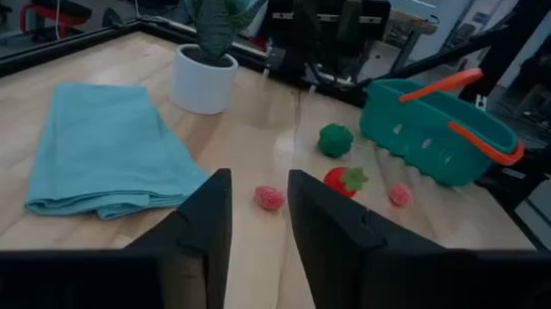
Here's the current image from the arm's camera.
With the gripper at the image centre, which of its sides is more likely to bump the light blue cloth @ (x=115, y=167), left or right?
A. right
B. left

B.

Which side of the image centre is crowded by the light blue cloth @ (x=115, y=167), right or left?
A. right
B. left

B.

